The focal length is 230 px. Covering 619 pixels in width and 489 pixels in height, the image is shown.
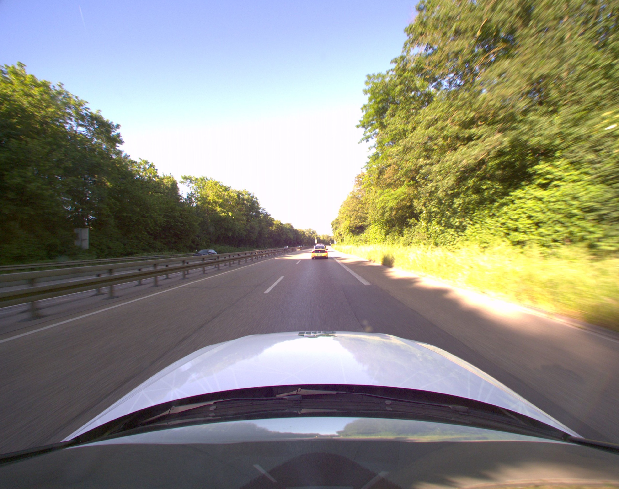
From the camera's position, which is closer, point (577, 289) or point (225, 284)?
point (577, 289)

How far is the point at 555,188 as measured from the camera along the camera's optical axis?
9.10 meters

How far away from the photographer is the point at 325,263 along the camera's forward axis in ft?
60.1

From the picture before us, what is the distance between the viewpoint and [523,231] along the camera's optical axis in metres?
9.79

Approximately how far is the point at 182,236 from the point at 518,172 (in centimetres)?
4188

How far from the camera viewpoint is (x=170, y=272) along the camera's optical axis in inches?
384

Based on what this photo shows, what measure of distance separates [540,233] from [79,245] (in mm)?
32356

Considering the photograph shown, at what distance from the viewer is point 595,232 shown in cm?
705

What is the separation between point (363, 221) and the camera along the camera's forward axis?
42.6m

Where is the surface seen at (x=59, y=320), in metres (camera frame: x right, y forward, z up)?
(-5.22, 4.75, -1.57)

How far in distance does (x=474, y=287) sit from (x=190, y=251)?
4450 centimetres

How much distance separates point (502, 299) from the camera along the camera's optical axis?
618 centimetres

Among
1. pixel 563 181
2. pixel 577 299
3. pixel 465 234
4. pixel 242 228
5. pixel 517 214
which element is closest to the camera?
pixel 577 299

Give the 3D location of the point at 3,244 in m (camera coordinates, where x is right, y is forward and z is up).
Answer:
(-23.16, 17.31, -0.13)

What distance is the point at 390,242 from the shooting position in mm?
27901

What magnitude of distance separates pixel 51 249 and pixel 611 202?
34475 mm

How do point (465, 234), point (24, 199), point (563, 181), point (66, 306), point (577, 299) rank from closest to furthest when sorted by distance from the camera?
point (577, 299) → point (66, 306) → point (563, 181) → point (465, 234) → point (24, 199)

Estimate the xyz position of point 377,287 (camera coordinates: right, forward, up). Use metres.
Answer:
(2.22, 8.06, -1.52)

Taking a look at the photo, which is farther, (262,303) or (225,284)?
(225,284)

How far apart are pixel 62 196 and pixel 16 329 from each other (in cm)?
2191

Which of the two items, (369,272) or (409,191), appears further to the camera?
(409,191)

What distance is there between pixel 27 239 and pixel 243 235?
4310 cm

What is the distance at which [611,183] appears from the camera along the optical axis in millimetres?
7328
